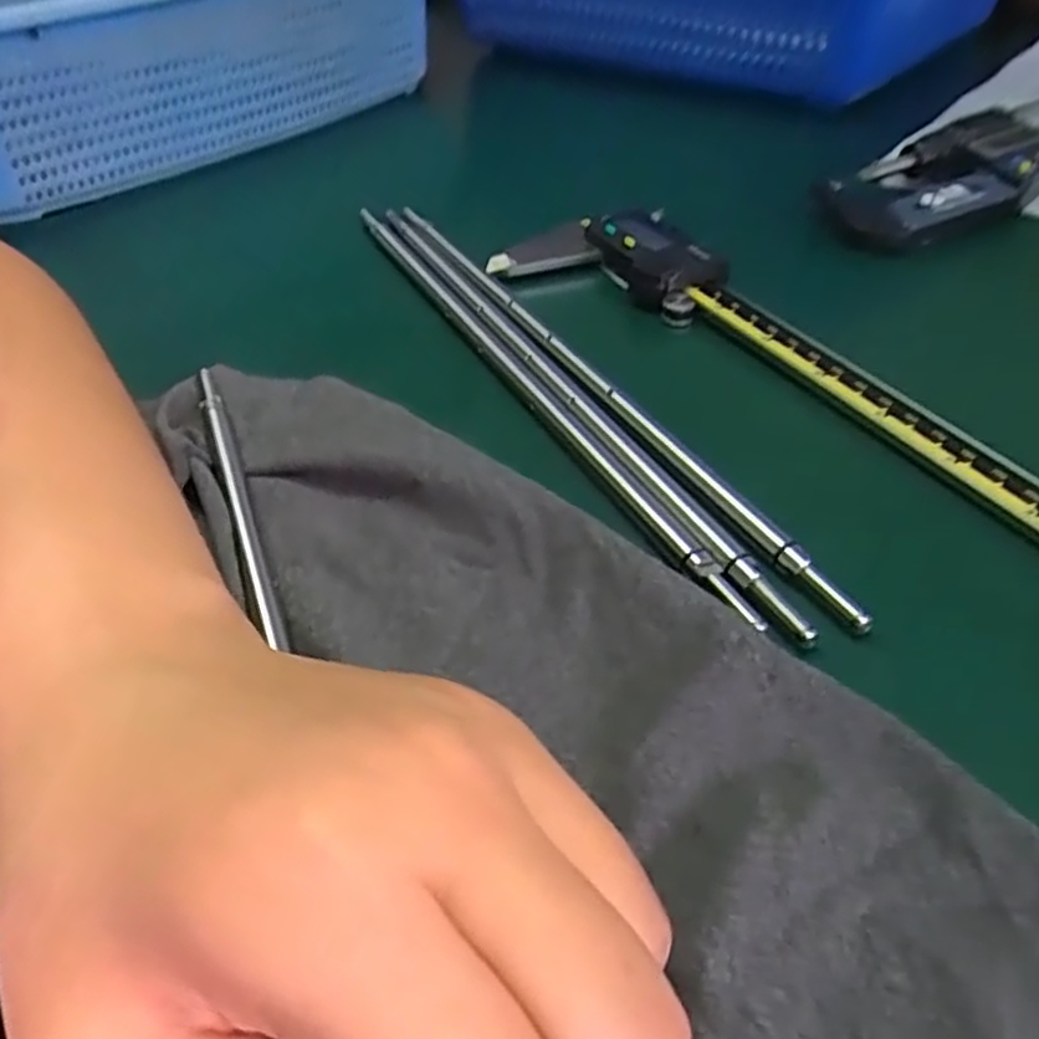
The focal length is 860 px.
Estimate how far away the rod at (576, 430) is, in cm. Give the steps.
Edges: (372, 215), (759, 631)
True size ≈ 18.9 cm
Size in pixels = sqrt((759 - 372)^2 + (631 - 215)^2) = 568 px
Depth = focal length * true size / size in pixels = 860 * 18.9 / 568 = 28.6 cm
